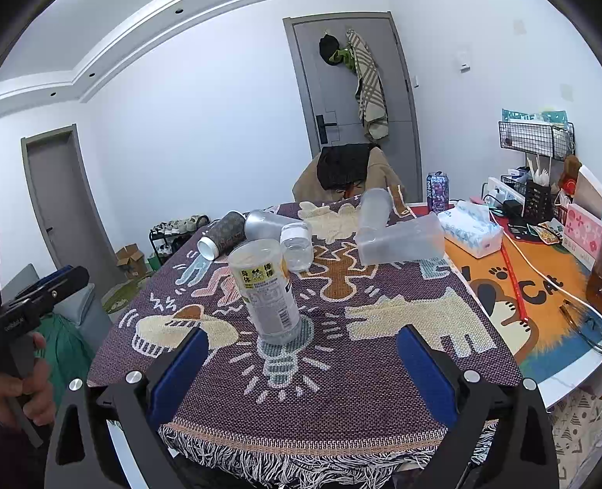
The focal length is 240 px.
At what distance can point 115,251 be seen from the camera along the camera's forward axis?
229.2 cm

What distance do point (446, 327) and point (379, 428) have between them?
16.0 centimetres

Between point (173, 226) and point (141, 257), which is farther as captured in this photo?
point (141, 257)

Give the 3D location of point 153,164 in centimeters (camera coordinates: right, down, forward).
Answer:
(-144.4, -80.8, 192.6)

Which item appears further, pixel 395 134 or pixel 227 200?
pixel 227 200

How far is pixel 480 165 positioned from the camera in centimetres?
92.0

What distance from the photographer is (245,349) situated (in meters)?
0.300

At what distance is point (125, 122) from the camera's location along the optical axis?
1721 mm

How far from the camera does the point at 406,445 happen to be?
144 mm

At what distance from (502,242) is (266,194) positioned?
1.831 m

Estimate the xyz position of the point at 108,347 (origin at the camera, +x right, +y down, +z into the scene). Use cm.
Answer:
(-36.5, 18.8, 31.0)

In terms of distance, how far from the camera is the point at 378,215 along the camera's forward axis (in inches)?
19.74

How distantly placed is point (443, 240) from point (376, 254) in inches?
4.85

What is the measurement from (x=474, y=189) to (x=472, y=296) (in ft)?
3.584

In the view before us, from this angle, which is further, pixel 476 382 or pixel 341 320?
pixel 341 320

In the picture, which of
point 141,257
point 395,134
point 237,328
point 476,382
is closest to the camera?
point 476,382

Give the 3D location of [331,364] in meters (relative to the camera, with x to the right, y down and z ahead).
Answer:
(0.037, 0.141, 0.256)

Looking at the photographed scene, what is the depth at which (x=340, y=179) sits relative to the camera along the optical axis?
3.780 ft

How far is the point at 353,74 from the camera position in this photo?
59.01 inches

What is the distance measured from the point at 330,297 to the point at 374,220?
0.675 feet

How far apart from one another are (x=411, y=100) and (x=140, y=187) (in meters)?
2.668

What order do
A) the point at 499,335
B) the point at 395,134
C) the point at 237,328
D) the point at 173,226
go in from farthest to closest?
the point at 173,226
the point at 395,134
the point at 237,328
the point at 499,335

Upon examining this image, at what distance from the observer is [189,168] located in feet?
6.368
